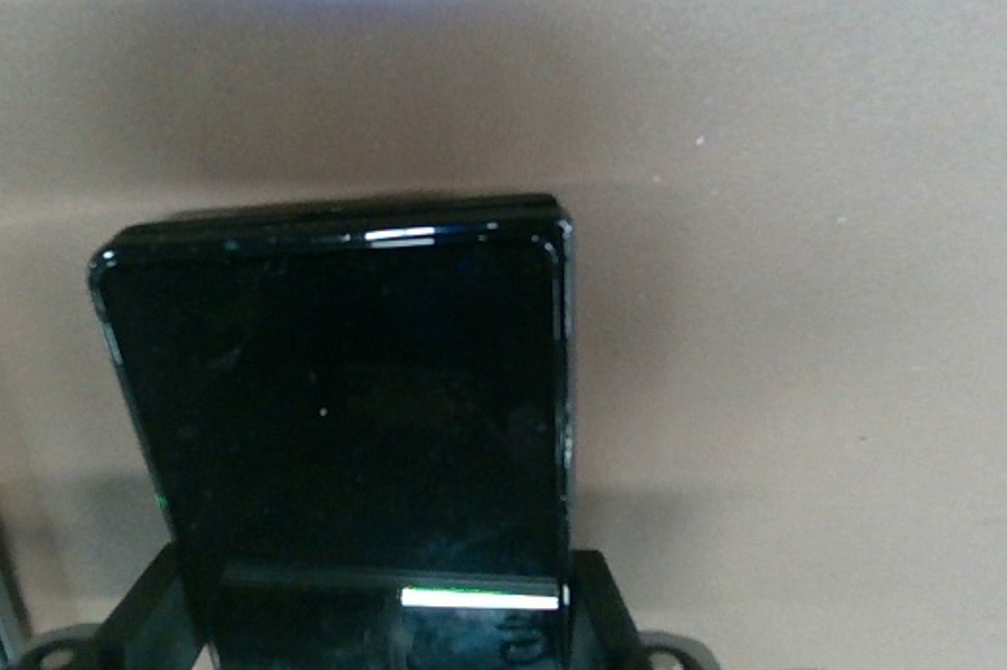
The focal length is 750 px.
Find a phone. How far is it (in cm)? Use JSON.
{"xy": [343, 370], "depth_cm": 11.7}
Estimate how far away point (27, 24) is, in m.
0.115
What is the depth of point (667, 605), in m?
0.158
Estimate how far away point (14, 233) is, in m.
0.128
